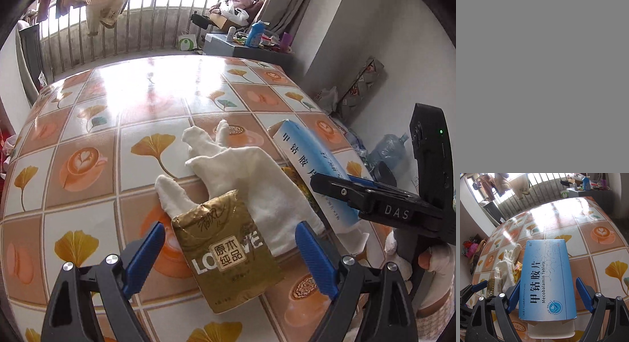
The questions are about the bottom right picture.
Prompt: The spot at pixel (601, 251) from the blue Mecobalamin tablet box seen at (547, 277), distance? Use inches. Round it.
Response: Approx. 5 in.

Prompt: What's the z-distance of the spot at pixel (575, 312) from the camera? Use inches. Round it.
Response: Approx. 3 in.

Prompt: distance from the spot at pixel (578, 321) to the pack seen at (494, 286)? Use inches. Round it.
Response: Approx. 7 in.

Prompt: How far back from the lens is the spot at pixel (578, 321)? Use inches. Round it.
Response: Approx. 3 in.

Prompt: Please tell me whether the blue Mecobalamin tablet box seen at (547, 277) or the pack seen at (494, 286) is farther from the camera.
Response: The pack.

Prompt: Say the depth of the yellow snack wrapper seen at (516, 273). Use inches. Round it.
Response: Approx. 6 in.

